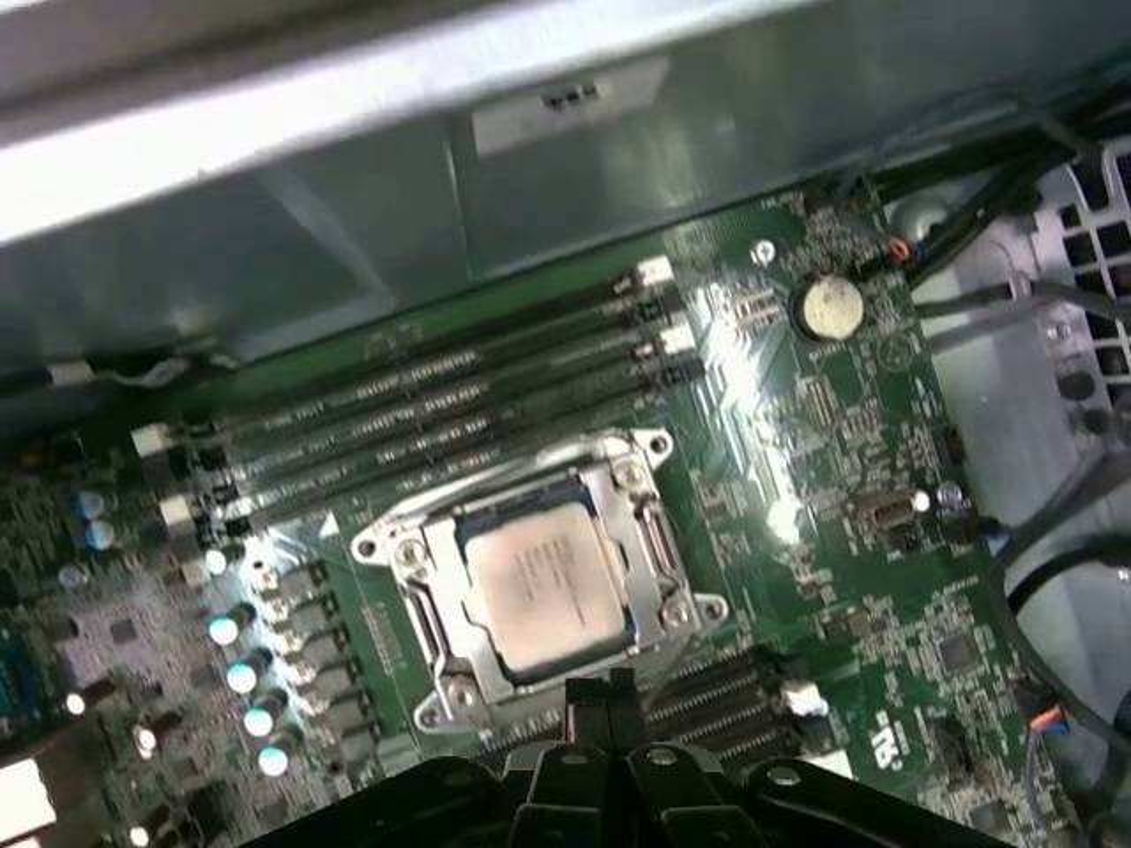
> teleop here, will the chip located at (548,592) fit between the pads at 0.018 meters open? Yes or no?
no
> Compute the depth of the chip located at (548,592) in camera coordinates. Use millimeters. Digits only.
209
